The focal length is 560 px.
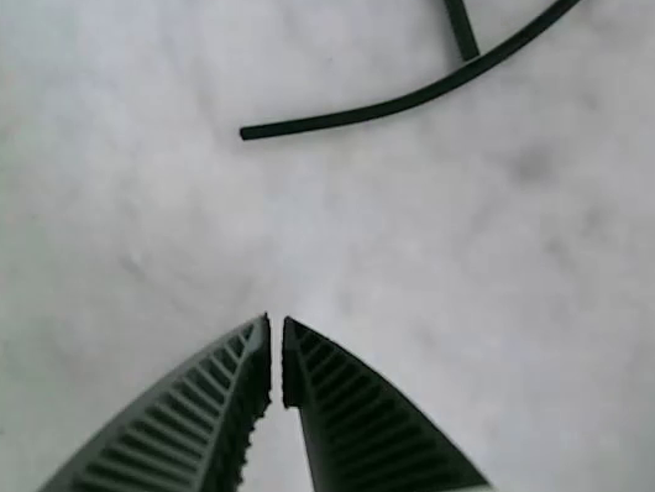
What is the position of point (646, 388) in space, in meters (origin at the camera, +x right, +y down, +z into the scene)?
(0.070, 0.031, 0.130)

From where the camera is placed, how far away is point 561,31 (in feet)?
0.346

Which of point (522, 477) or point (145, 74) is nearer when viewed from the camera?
point (145, 74)

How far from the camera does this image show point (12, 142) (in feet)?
0.366

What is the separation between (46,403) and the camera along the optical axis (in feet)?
0.424

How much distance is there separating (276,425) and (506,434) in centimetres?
5.2

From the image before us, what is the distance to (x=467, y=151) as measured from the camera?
4.43 inches

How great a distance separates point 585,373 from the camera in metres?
0.128

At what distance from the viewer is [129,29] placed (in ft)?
0.344

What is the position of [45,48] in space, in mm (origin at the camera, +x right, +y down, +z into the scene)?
(-55, -38, 106)

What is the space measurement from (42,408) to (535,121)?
125 millimetres

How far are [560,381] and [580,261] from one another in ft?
0.092

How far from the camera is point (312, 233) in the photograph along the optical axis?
0.386 feet

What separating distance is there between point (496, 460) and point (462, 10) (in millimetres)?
98

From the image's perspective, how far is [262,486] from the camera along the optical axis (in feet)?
0.445

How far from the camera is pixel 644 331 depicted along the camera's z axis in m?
0.126

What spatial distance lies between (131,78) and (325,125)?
0.039m

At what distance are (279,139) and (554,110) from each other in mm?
53

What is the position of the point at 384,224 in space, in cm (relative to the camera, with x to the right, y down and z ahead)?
(1.2, -0.4, 11.7)
